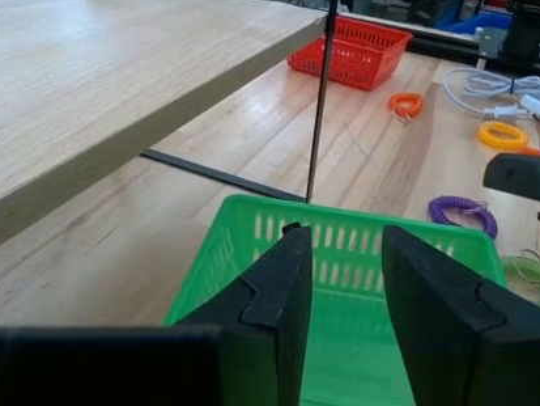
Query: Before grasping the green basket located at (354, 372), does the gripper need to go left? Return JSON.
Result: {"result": false}
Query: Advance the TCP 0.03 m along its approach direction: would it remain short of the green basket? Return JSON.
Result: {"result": true}
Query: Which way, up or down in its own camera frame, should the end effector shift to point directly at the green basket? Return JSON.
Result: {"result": "down"}
